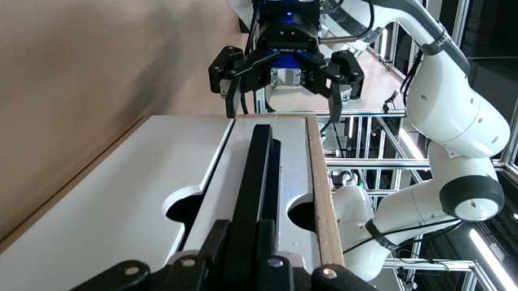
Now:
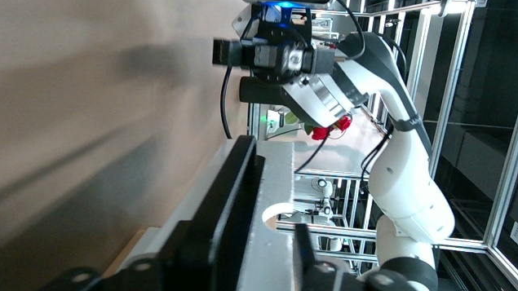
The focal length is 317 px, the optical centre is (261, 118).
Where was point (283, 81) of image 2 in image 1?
moved
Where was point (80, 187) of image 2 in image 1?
[57, 36]
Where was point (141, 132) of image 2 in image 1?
[127, 9]
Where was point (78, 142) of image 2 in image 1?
out of view
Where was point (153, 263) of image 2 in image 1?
on the gripper
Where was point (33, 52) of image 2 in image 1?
out of view
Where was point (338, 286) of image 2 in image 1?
on the gripper
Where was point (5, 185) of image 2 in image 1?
out of view
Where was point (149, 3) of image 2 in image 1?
out of view
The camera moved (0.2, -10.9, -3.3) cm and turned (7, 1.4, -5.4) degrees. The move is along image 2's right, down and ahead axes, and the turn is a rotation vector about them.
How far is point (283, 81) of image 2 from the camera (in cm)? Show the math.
Match in image 1: it moved, so can't triangulate
Depth: about 37.5 cm
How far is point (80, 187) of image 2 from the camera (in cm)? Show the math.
Match in image 1: (57, 36)
Lens distortion: small
Without the rotation = (57, 36) rotated by (-7, -1.4, 5.4) degrees = (58, 56)
Parallax in y = 56 - 187 = -131 px
Pixels from centre = 56 - 118 = -62 px
Depth = (focal length * move down - pixels from centre * move ahead) / parallax = (317 * (-10.9) - (-62) * (-3.3)) / (-131) = (-3455.3 - 204.6) / (-131) = -3659.9 / (-131) = 27.9 cm
